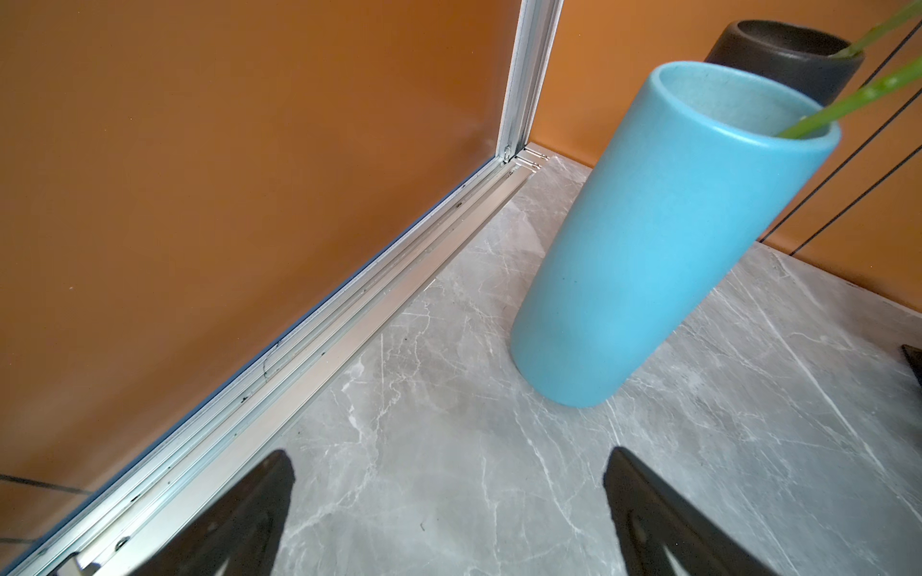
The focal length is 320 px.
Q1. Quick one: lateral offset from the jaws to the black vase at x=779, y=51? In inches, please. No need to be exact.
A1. right by 7

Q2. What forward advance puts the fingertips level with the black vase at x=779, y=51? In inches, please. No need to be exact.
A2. 6

